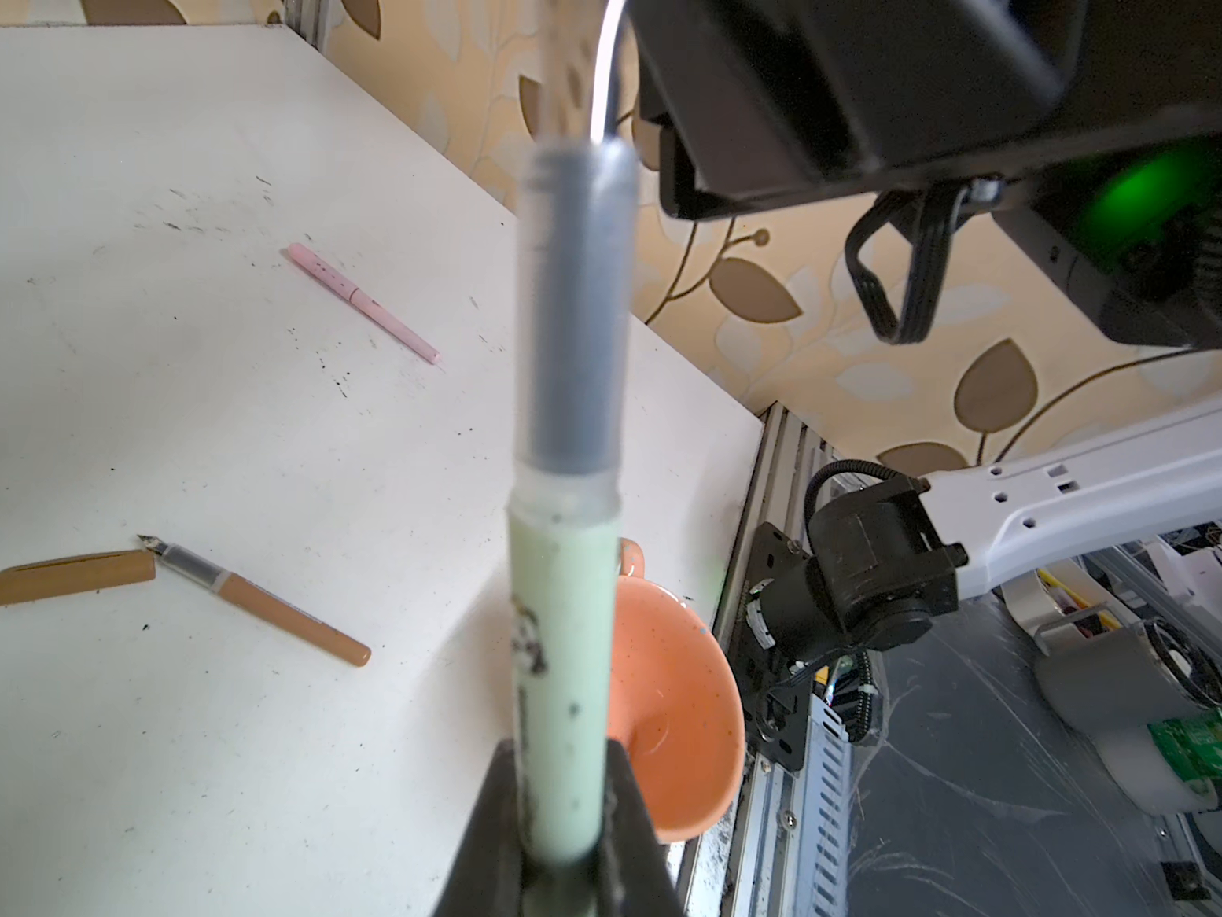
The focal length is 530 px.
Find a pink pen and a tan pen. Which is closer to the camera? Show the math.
Pink pen: pixel (302, 253), depth ≈ 41.3 cm
Tan pen: pixel (228, 584), depth ≈ 26.7 cm
Compare the depths: 26.7 < 41.3
Answer: tan pen
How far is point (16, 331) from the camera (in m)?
0.292
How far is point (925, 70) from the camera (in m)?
0.062
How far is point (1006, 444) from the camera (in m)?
0.580
